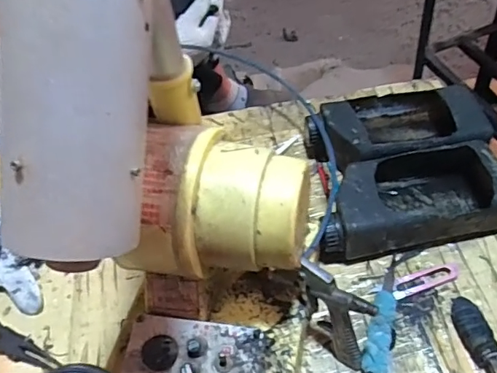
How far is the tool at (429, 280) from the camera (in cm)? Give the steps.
Edge pixels: (393, 293), (458, 271)
True size across the view ≈ 7.6 cm
Size in the image = √((458 - 393)² + (293 - 271)²) = 69 px
Focal length ≈ 490 px
Distance from the camera = focal length × true size / size in the image = 490 × 7.6 / 69 = 54.0 cm
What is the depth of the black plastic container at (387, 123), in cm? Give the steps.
Edge pixels: (304, 144), (481, 107)
True size across the view ≈ 23.9 cm
Size in the image = √((481 - 304)² + (144 - 107)²) = 181 px
Distance from the camera = focal length × true size / size in the image = 490 × 23.9 / 181 = 64.7 cm
